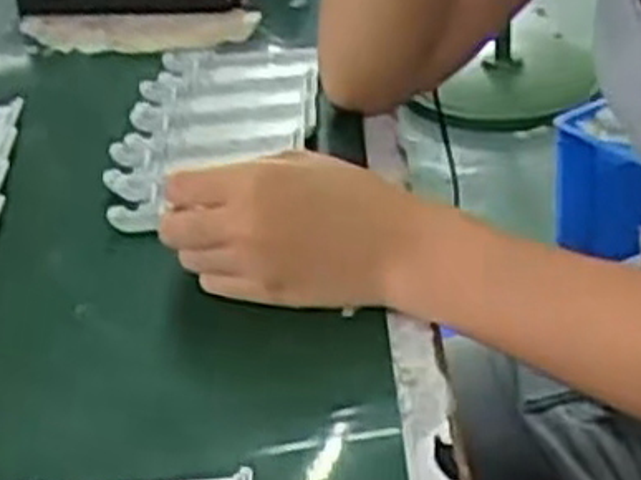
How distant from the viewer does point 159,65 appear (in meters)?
0.748

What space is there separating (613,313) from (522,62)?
2156 millimetres

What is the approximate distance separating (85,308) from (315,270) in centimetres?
12.5

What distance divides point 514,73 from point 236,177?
6.656 feet

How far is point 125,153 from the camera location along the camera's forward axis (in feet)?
2.115

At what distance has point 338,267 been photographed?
49.2cm

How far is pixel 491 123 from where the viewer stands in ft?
8.016

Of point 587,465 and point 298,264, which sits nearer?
point 298,264

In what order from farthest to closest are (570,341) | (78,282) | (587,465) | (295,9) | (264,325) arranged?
(295,9) > (587,465) > (78,282) > (264,325) > (570,341)

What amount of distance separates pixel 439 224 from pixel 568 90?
2.196m

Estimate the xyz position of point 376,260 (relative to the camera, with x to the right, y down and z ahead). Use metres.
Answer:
(0.024, 0.009, 0.485)

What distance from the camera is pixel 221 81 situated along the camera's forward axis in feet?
2.422

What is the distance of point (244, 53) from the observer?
0.772 m

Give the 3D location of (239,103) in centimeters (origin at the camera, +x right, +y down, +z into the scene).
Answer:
(-5.0, -8.3, 70.9)

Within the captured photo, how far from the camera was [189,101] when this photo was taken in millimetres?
724

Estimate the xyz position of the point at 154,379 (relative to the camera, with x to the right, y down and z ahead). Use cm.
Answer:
(-7.3, 6.2, 50.3)

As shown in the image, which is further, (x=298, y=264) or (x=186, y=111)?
(x=186, y=111)

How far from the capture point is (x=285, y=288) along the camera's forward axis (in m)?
0.507

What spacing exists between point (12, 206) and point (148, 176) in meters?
0.073

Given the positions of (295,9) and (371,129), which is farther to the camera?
(295,9)

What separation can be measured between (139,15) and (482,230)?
439 mm

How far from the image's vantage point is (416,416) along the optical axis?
0.446 meters

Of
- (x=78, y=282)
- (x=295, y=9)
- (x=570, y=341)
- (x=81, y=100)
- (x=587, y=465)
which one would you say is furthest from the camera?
(x=295, y=9)
